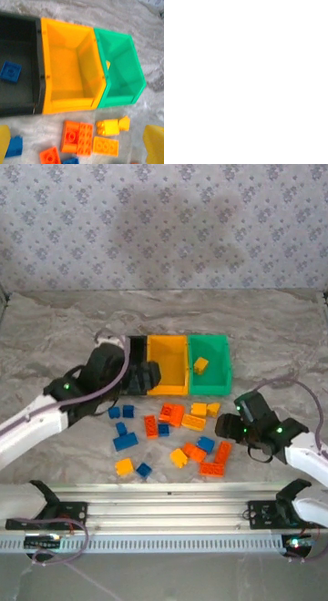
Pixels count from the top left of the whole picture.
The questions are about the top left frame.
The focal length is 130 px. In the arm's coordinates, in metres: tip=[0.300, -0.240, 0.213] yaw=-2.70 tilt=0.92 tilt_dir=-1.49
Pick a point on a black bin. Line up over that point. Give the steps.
Black bin: at (4, 110)
Spot straight below the gripper: (34, 135)
Error right in the picture: about -0.056 m
Error up in the picture: about 0.038 m
Picture right, in the arm's axes = (cos(yaw), sin(yaw)) = (cos(-2.70), sin(-2.70)) = (-0.904, -0.427)
Picture up, in the arm's axes = (-sin(yaw), cos(yaw)) = (0.427, -0.904)
Move = error right * picture right + error up * picture up = -0.056 * (-0.904, -0.427) + 0.038 * (0.427, -0.904) = (0.067, -0.010) m
Target = tip + move = (0.300, -0.240) + (0.067, -0.010) = (0.367, -0.250) m
Distance to move = sqrt(0.067^2 + (-0.010)^2) = 0.068 m
Already lined up (within 0.02 m)? 0.068 >= 0.02, so no
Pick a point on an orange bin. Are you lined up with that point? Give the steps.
Orange bin: at (72, 103)
Spot straight below the gripper: (34, 135)
Error right in the picture: about 0.063 m
Error up in the picture: about 0.061 m
Picture right, in the arm's axes = (cos(yaw), sin(yaw)) = (cos(-2.70), sin(-2.70)) = (-0.904, -0.427)
Picture up, in the arm's axes = (-sin(yaw), cos(yaw)) = (0.427, -0.904)
Move = error right * picture right + error up * picture up = 0.063 * (-0.904, -0.427) + 0.061 * (0.427, -0.904) = (-0.031, -0.082) m
Target = tip + move = (0.300, -0.240) + (-0.031, -0.082) = (0.269, -0.322) m
Distance to move = sqrt((-0.031)^2 + (-0.082)^2) = 0.088 m
Lined up (within 0.02 m)? 0.088 >= 0.02, so no
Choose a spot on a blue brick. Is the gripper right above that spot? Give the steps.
Blue brick: at (10, 71)
Spot straight below the gripper: (34, 135)
Error right in the picture: about -0.060 m
Error up in the picture: about 0.114 m
Picture right, in the arm's axes = (cos(yaw), sin(yaw)) = (cos(-2.70), sin(-2.70)) = (-0.904, -0.427)
Picture up, in the arm's axes = (-sin(yaw), cos(yaw)) = (0.427, -0.904)
Move = error right * picture right + error up * picture up = -0.060 * (-0.904, -0.427) + 0.114 * (0.427, -0.904) = (0.103, -0.077) m
Target = tip + move = (0.300, -0.240) + (0.103, -0.077) = (0.403, -0.317) m
Distance to move = sqrt(0.103^2 + (-0.077)^2) = 0.129 m
Lined up (within 0.02 m)? 0.129 >= 0.02, so no
